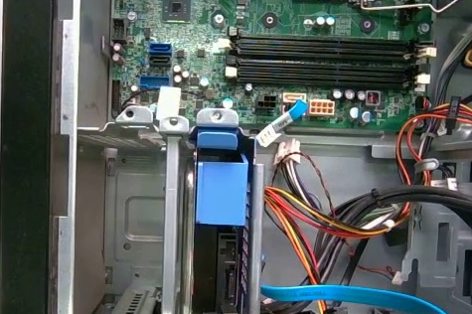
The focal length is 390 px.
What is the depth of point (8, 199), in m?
0.146
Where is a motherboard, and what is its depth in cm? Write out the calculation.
Position in the image: (256, 27)
Edges: (113, 29), (431, 37)
Apparent size = sqrt((431 - 113)^2 + (37 - 29)^2) = 318 px
Physical size ≈ 24.1 cm
Depth = focal length * physical size / apparent size = 390 * 24.1 / 318 = 29.6 cm
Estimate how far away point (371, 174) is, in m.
0.312
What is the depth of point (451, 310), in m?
0.266
